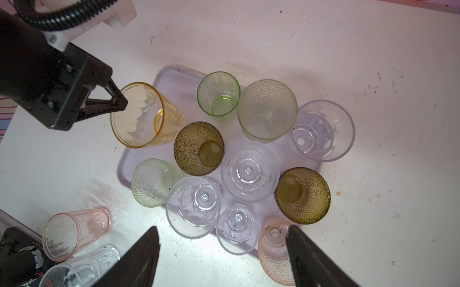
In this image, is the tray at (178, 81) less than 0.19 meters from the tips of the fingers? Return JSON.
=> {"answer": false}
